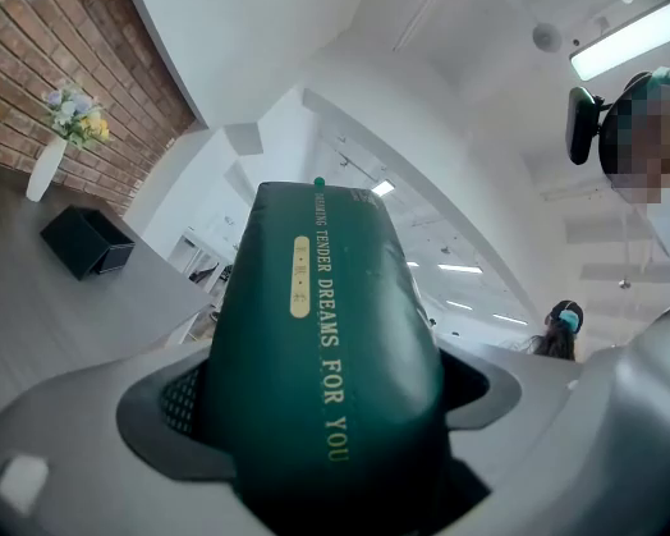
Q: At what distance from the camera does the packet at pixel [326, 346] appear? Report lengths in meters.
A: 0.07
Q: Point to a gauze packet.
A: no gauze packet in view
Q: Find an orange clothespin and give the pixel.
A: not found
